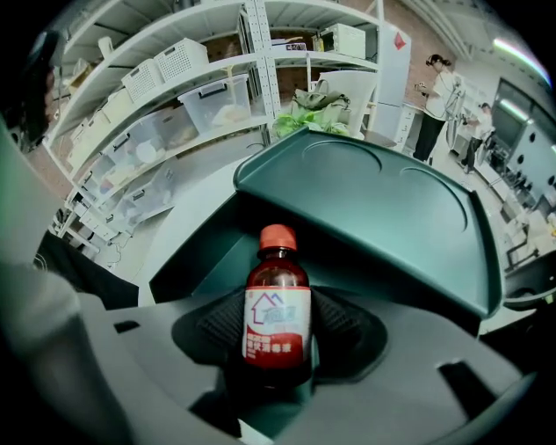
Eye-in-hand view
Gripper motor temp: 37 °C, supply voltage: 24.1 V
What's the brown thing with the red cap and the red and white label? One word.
Bottle
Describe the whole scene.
A gripper is around a brown bottle with a red cap, over a dark green box whose lid is tilted open. Behind it are white shelves holding clear plastic bins and white baskets. Two people are standing in the background on the right, in what looks like a lab or workshop.
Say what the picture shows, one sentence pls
A fisheye wrist view of a gripper at a red-capped bottle in front of an open dark green box, with storage shelves and people behind.
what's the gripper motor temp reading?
The gripper motor temperature is 37 °C.
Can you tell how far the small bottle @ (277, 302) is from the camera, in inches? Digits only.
2.8
